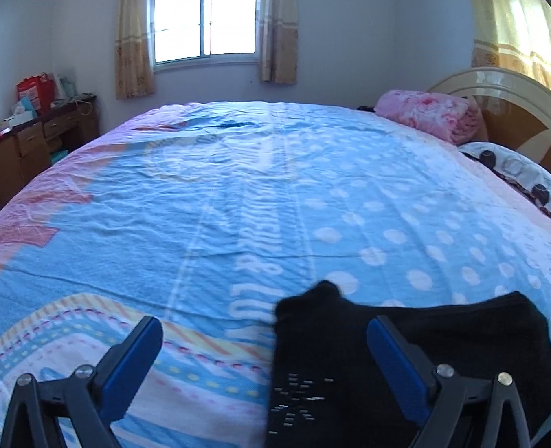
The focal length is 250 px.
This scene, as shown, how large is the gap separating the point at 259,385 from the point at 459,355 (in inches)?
5.72

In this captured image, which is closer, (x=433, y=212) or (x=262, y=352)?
(x=262, y=352)

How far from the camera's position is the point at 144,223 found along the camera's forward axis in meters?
0.280

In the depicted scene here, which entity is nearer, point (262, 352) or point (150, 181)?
point (262, 352)

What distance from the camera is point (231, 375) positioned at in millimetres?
143

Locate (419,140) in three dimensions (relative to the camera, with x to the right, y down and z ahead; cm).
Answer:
(54.1, -32.5, 79.2)

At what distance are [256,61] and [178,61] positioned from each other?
68.9cm

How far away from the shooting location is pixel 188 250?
0.798 ft

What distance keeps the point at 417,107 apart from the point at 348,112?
378mm

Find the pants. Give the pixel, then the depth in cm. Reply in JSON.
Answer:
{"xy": [351, 376], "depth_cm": 11.7}

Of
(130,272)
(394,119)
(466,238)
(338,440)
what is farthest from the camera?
(394,119)

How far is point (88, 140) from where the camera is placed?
1.706 metres

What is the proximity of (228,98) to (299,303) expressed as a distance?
2229 mm

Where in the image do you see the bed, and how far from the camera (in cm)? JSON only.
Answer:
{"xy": [231, 197], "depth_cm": 34.0}

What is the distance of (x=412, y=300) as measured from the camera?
204mm

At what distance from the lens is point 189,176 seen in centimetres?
40.2

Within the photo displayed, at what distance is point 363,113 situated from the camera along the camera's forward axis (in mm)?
1209

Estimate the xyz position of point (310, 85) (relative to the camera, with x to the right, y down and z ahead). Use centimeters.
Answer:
(32.0, -125.2, 199.4)

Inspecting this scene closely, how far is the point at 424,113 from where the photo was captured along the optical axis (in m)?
1.001
